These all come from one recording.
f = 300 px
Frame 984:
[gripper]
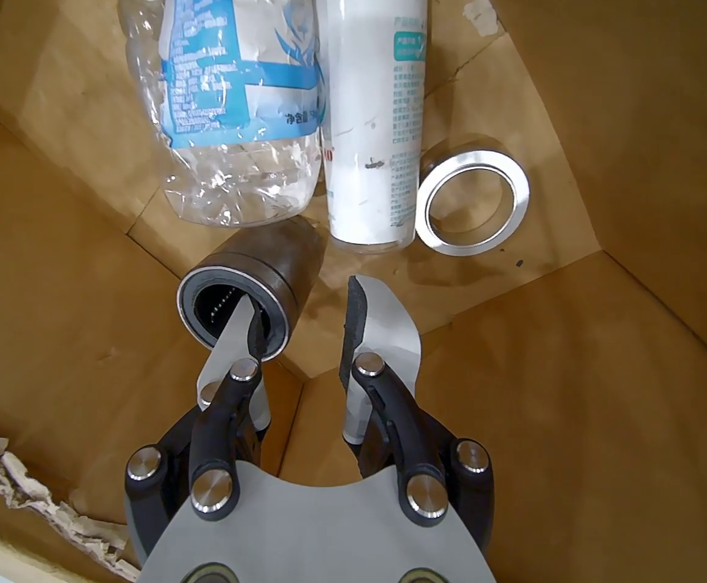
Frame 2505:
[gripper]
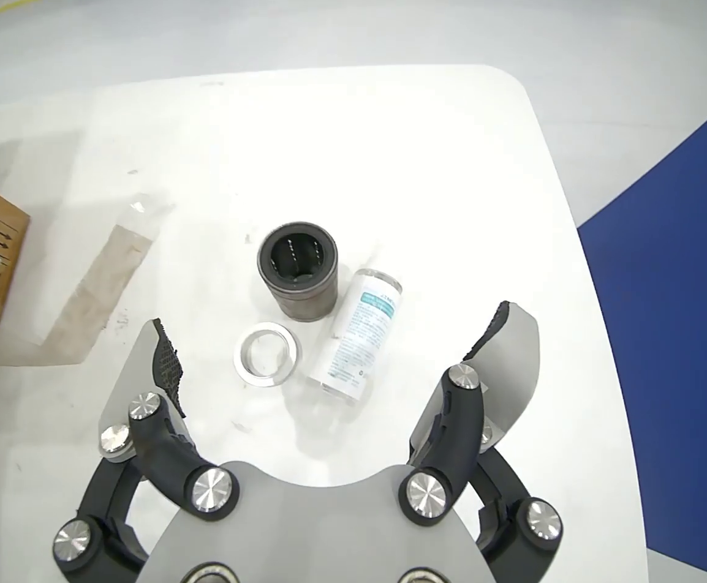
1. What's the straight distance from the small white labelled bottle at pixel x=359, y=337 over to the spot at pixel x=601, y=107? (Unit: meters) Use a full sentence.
The real-world distance between the small white labelled bottle at pixel x=359, y=337 and the spot at pixel x=601, y=107 is approximately 1.758 m.
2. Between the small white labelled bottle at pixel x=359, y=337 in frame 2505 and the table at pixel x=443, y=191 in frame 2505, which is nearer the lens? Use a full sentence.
Between the table at pixel x=443, y=191 in frame 2505 and the small white labelled bottle at pixel x=359, y=337 in frame 2505, the lens is nearest to the small white labelled bottle.
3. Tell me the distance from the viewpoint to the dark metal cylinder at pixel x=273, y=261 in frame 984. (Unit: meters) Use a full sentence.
The depth at the dark metal cylinder at pixel x=273, y=261 in frame 984 is 0.124 m.
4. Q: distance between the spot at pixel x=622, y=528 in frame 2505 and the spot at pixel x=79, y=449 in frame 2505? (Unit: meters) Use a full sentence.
The distance of the spot at pixel x=622, y=528 in frame 2505 from the spot at pixel x=79, y=449 in frame 2505 is about 0.401 m.
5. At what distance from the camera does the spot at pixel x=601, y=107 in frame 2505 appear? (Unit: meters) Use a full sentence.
The z-distance from the camera to the spot at pixel x=601, y=107 in frame 2505 is 1.283 m.
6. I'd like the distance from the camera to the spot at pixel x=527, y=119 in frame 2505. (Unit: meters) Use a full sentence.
Measured from the camera, the spot at pixel x=527, y=119 in frame 2505 is 0.326 m away.
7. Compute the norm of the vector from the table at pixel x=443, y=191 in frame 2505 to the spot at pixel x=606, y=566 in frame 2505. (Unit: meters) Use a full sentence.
Measured in 3D, the distance from the table at pixel x=443, y=191 in frame 2505 to the spot at pixel x=606, y=566 in frame 2505 is 0.314 m.
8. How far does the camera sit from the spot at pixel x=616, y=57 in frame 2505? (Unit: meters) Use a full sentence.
In camera coordinates, the spot at pixel x=616, y=57 in frame 2505 has a depth of 1.407 m.
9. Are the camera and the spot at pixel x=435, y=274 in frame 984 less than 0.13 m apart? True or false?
False.
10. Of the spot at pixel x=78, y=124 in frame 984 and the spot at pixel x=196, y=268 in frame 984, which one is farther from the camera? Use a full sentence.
As for the spot at pixel x=196, y=268 in frame 984 and the spot at pixel x=78, y=124 in frame 984, the farther away is the spot at pixel x=78, y=124 in frame 984.
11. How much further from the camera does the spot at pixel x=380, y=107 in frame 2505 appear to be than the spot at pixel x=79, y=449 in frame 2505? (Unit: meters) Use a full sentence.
The spot at pixel x=380, y=107 in frame 2505 sits deeper in the scene than the spot at pixel x=79, y=449 in frame 2505, by 0.127 m.
